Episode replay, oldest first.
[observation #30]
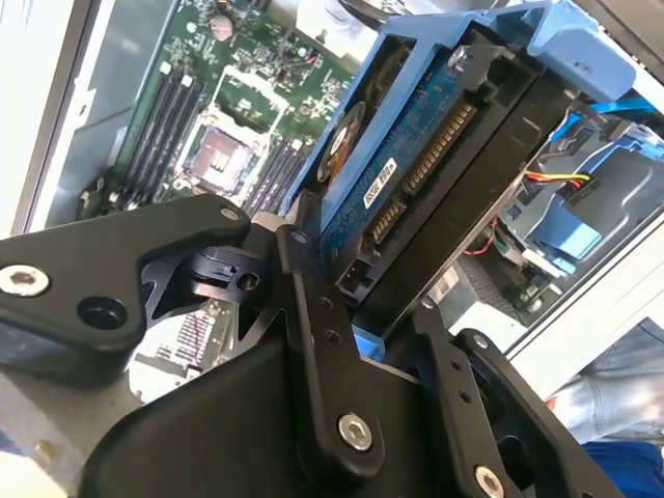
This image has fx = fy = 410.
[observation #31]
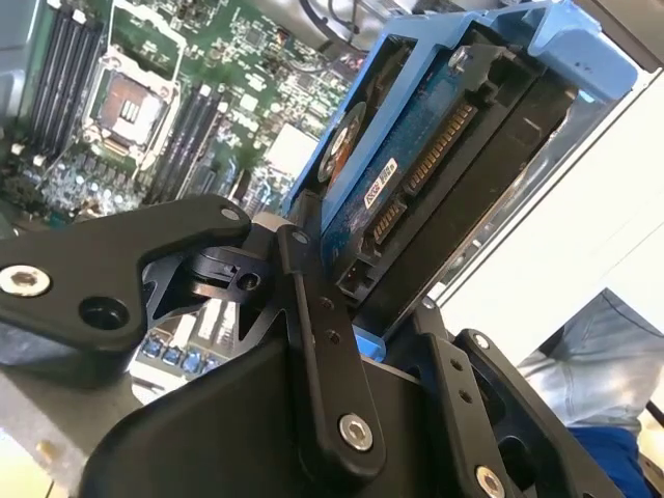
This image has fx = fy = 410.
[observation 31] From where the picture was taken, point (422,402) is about 3.6 inches away.
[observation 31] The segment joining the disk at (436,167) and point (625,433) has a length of 47.2 inches.
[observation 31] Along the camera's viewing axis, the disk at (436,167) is 4.0 inches out.
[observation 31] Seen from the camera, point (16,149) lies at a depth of 16.1 inches.
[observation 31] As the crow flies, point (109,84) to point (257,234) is 14.4 inches.
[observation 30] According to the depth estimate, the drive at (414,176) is 4.1 inches from the camera.
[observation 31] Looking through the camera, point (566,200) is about 19.4 inches away.
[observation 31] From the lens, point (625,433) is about 38.3 inches away.
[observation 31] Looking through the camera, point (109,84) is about 15.4 inches away.
